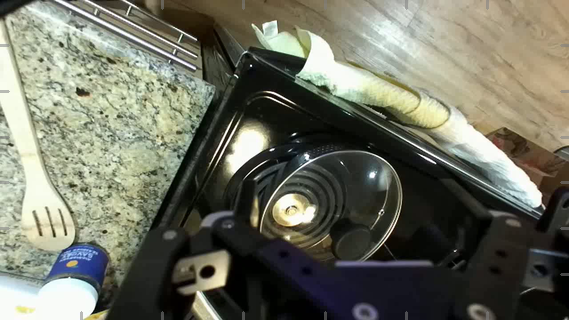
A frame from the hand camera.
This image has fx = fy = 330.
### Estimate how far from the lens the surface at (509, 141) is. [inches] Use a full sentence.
Seen from the camera, the surface at (509, 141) lies at a depth of 70.1 inches.

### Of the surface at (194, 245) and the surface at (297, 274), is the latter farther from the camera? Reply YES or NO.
NO

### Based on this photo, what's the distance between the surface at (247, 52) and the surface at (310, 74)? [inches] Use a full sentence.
The segment joining the surface at (247, 52) and the surface at (310, 74) has a length of 4.1 inches.

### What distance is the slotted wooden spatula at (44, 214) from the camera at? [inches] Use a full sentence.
The slotted wooden spatula at (44, 214) appears at a camera distance of 16.7 inches.

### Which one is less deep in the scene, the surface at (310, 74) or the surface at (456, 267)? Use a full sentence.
Depth-wise, of the surface at (310, 74) and the surface at (456, 267), the nearer is the surface at (310, 74).

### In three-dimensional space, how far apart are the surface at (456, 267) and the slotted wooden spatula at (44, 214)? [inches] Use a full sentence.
The actual distance between the surface at (456, 267) and the slotted wooden spatula at (44, 214) is close to 25.8 inches.

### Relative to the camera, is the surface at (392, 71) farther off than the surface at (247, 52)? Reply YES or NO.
YES

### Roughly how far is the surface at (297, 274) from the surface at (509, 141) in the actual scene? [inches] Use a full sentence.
The vector from the surface at (297, 274) to the surface at (509, 141) has a length of 82.3 inches.

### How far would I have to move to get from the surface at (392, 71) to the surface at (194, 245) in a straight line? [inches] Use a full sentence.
In the real scene, the surface at (392, 71) and the surface at (194, 245) are separated by 58.5 inches, point to point.

